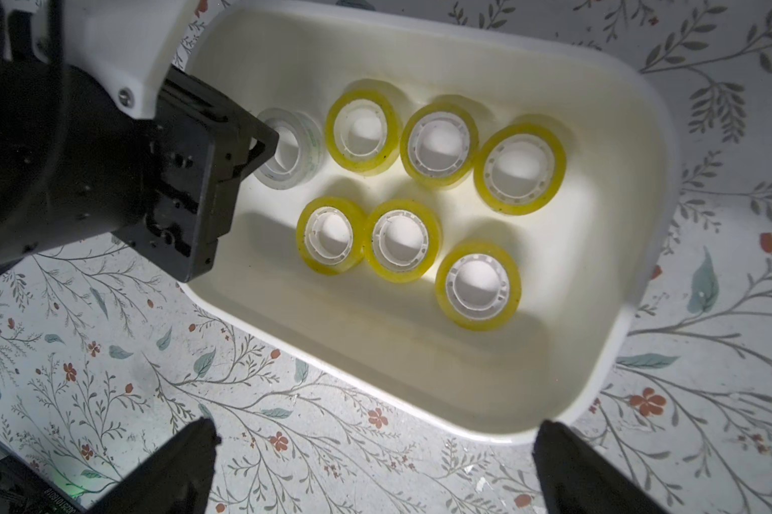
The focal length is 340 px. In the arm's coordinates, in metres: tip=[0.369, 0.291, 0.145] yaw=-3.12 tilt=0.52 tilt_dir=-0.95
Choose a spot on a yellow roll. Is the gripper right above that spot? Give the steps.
Yellow roll: pixel (512, 194)
Where the gripper would land: (445, 323)
Gap right in the image ≈ 0.039 m
Gap up in the image ≈ 0.075 m
Image right, in the arm's axes = (cos(yaw), sin(yaw)) = (cos(-3.12), sin(-3.12)) = (-1.000, -0.022)
Image up, in the arm's axes = (-sin(yaw), cos(yaw)) = (0.022, -1.000)
Move = gap right × image right + gap up × image up = 0.039 × (-1.000, -0.022) + 0.075 × (0.022, -1.000) = (-0.037, -0.076) m
New position = tip + move = (0.369, 0.291) + (-0.037, -0.076) = (0.332, 0.215) m
Distance to move = √((-0.037)² + (-0.076)²) = 0.085 m
Lined up (within 0.02 m)? 0.085 ≥ 0.02, so no
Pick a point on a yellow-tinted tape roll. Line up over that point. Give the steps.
Yellow-tinted tape roll: pixel (479, 310)
Where the gripper would land: (445, 323)
Gap right in the image ≈ 0.021 m
Gap up in the image ≈ 0.012 m
Image right, in the arm's axes = (cos(yaw), sin(yaw)) = (cos(-3.12), sin(-3.12)) = (-1.000, -0.022)
Image up, in the arm's axes = (-sin(yaw), cos(yaw)) = (0.022, -1.000)
Move = gap right × image right + gap up × image up = 0.021 × (-1.000, -0.022) + 0.012 × (0.022, -1.000) = (-0.021, -0.012) m
New position = tip + move = (0.369, 0.291) + (-0.021, -0.012) = (0.348, 0.279) m
Distance to move = √((-0.021)² + (-0.012)²) = 0.024 m
Already lined up (within 0.02 m)? 0.024 ≥ 0.02, so no
